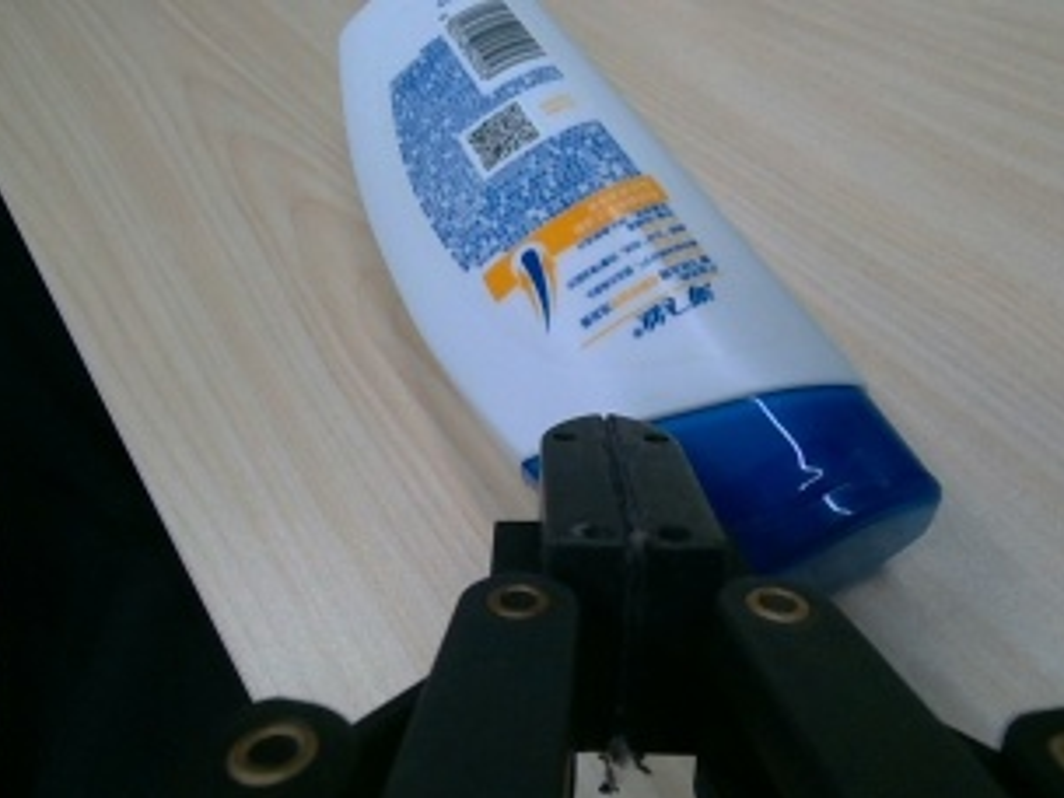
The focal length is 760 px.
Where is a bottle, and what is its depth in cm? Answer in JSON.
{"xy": [596, 306], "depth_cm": 12.6}
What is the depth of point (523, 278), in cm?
13.4
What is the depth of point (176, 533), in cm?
16.4
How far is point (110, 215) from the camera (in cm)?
22.3
